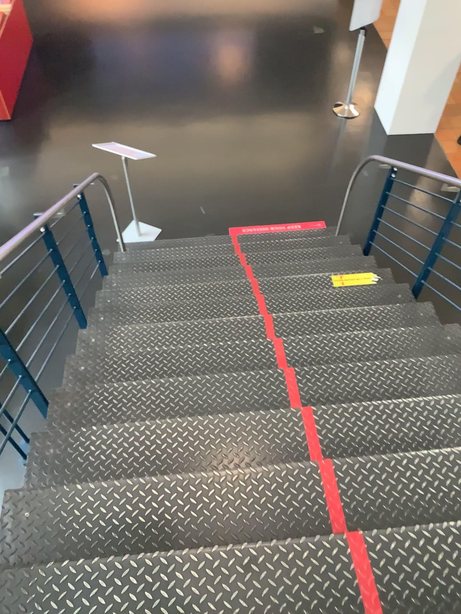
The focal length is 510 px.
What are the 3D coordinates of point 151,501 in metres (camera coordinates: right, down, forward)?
(-0.27, 0.68, 1.74)

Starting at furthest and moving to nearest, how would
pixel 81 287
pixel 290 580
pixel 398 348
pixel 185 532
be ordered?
pixel 81 287 > pixel 398 348 > pixel 185 532 > pixel 290 580

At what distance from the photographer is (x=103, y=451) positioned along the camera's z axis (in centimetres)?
201

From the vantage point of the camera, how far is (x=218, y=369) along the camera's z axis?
8.55 feet

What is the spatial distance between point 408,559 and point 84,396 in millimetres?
1564

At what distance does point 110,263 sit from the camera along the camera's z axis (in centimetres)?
441

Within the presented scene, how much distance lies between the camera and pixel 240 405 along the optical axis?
7.56 ft

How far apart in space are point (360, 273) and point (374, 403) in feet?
5.64

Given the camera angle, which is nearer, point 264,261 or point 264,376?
point 264,376

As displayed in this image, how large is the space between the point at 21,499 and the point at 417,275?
2.61m

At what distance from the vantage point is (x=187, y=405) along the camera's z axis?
232 cm

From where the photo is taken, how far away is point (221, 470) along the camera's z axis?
189 centimetres

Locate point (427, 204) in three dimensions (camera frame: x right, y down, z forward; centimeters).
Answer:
(126, -62, 325)

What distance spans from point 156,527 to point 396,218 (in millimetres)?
2956

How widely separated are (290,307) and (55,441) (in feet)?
5.58

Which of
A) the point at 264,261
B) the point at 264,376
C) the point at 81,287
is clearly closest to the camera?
the point at 264,376

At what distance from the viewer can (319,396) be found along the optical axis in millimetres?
2320

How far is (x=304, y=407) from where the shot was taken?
7.28 ft

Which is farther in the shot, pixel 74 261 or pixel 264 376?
pixel 74 261

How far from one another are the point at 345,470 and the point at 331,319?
1353 millimetres

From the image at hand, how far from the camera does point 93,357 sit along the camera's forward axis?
2768 mm

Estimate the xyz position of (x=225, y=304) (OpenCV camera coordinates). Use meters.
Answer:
(-0.03, 0.03, 3.41)

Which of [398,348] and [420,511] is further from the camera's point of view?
[398,348]
